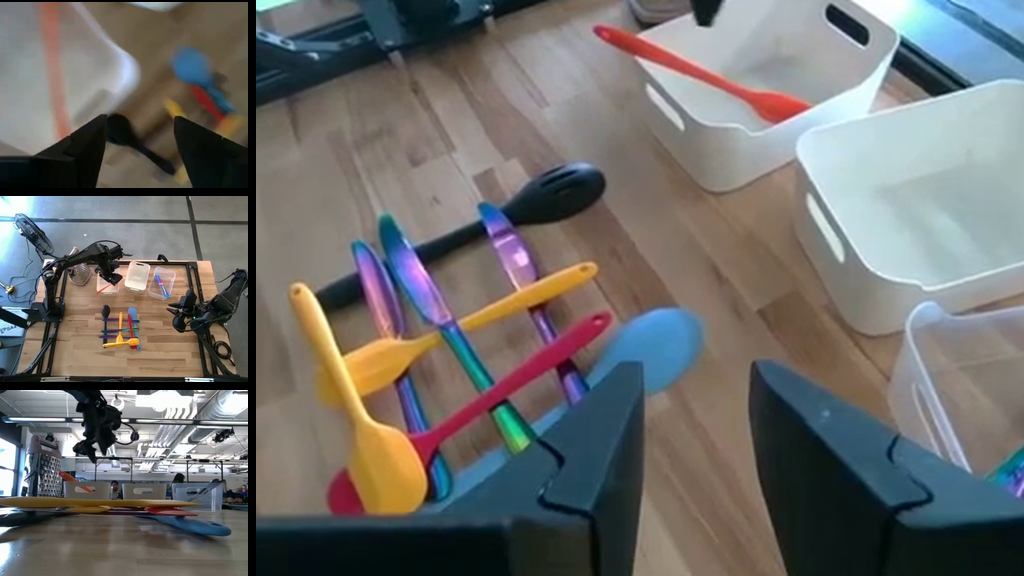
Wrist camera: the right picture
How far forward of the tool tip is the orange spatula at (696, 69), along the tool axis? Looking down the gripper's axis, the fingertips are behind the orange spatula at (696, 69) by 432 mm.
